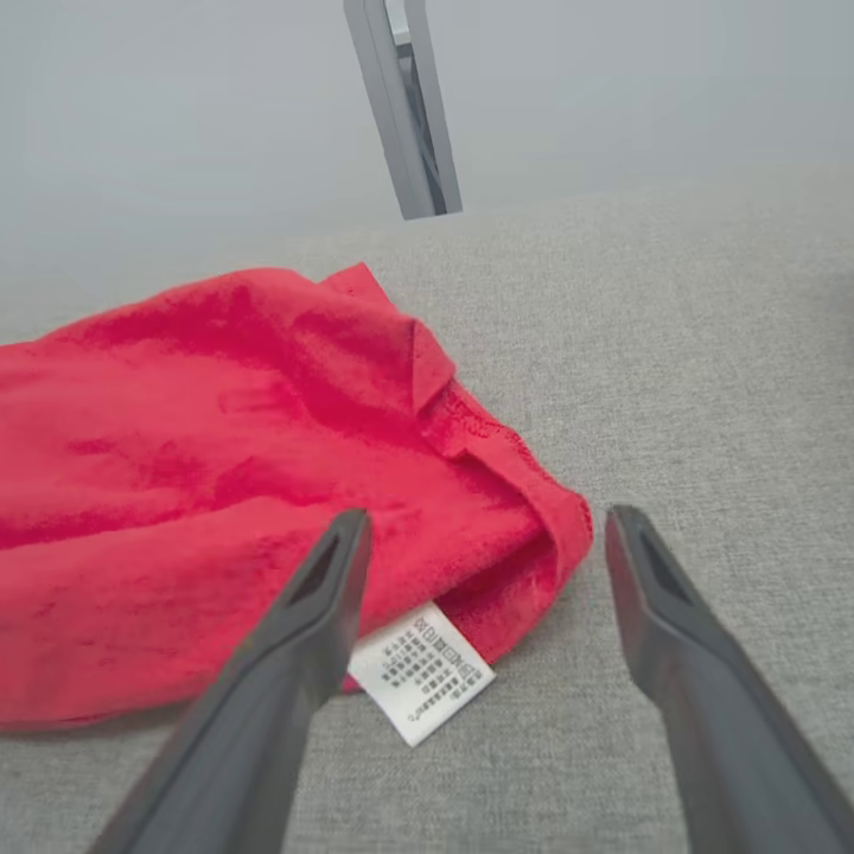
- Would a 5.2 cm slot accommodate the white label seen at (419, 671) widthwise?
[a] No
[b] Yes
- b
